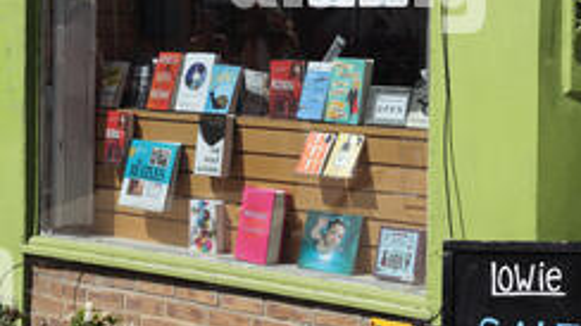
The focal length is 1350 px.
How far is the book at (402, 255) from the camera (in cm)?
610.2
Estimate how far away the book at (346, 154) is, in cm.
641.0
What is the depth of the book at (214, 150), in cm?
689.1
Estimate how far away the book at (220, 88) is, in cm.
689.5
